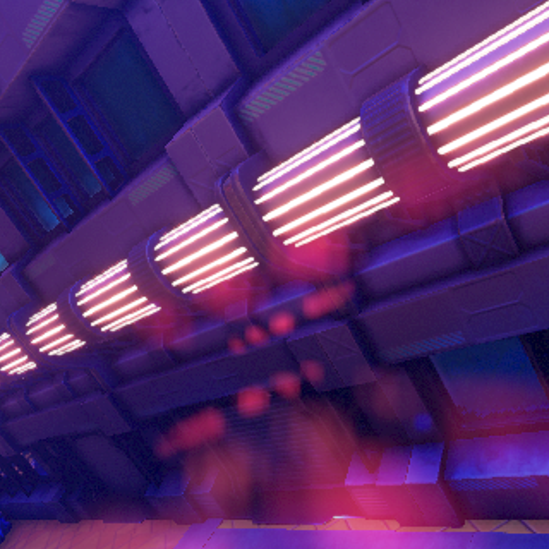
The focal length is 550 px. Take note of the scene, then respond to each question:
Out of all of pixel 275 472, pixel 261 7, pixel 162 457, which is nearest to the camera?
pixel 261 7

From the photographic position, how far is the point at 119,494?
1229 centimetres

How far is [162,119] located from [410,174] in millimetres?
3658

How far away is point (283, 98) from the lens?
16.8ft

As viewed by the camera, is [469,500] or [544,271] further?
[469,500]

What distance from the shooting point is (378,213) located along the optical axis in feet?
15.9

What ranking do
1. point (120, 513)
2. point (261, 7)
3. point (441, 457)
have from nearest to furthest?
1. point (261, 7)
2. point (441, 457)
3. point (120, 513)

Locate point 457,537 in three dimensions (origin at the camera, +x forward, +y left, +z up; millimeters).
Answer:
(6154, -2174, -3143)

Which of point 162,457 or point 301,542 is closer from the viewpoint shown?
point 301,542

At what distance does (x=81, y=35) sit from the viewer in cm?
641

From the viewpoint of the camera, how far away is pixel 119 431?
9280 mm

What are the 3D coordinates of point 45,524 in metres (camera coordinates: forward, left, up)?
(13.70, 6.11, -6.65)

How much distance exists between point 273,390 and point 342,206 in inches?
123

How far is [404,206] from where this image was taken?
5.11 meters

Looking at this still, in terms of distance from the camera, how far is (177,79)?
6098 millimetres

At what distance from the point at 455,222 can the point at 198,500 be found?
270 inches

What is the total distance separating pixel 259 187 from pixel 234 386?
3253 mm

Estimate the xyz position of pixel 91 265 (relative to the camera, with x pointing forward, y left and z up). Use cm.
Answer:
(763, 252, 8)

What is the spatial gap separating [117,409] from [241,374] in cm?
301

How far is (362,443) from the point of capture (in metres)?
7.42

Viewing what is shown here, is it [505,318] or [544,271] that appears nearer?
[544,271]

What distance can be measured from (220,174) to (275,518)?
5.67 metres

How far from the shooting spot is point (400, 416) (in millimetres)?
6695
